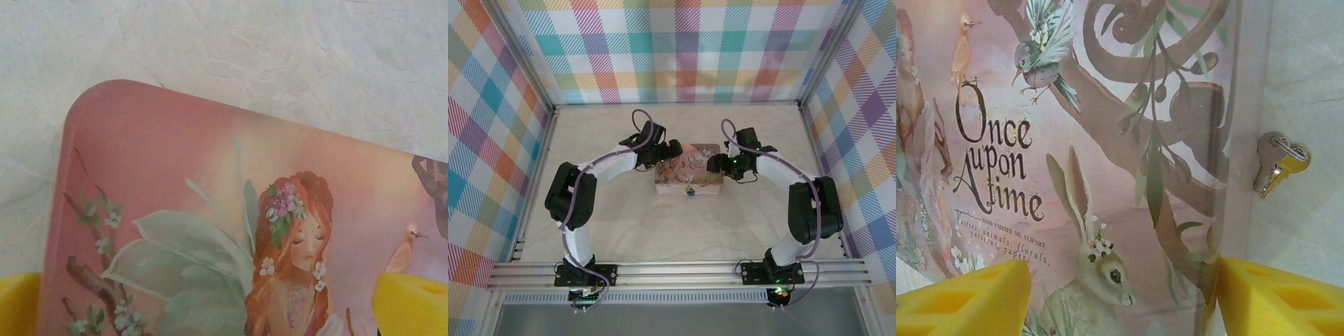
farther target (point (249, 39), the fairy lid at (196, 217)) = point (249, 39)
farther target (point (358, 104), point (124, 247)) = point (358, 104)
farther target (point (173, 315), point (229, 94)) = point (229, 94)
point (359, 150) observed depth = 124 millimeters
depth at point (16, 199) = 137 millimeters
measured distance the fairy lid at (196, 217) to point (359, 150) = 70 millimeters
range point (249, 39) to point (358, 104) = 106 millimeters
point (16, 199) to point (124, 247) straight line = 85 millimeters
